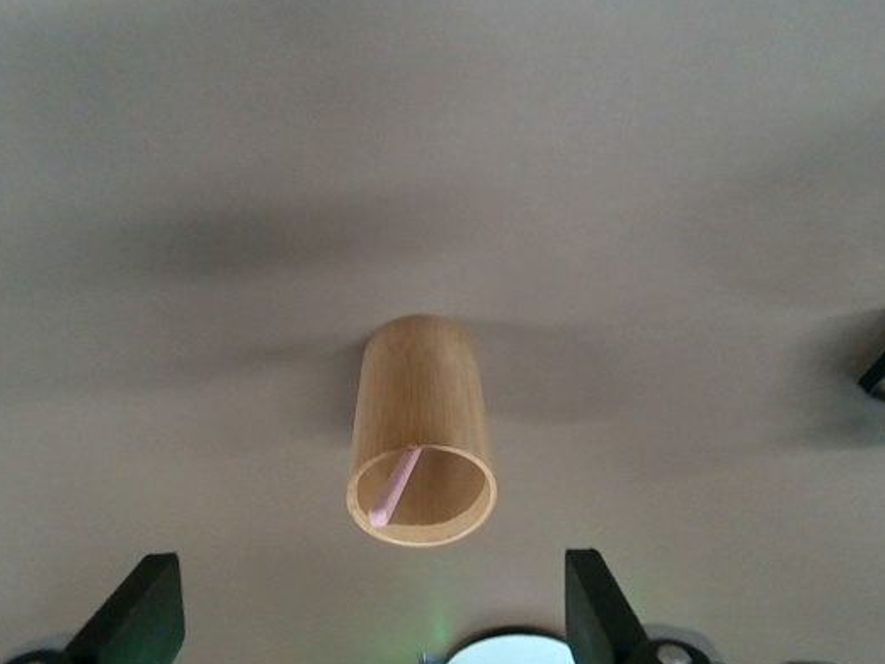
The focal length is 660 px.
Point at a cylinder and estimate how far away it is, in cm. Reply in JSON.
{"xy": [421, 392], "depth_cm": 37.9}
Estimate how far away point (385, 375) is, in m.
0.400
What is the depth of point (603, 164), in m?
0.387
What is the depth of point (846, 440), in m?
0.501
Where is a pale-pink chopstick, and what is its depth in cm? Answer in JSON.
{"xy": [387, 503], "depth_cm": 38.8}
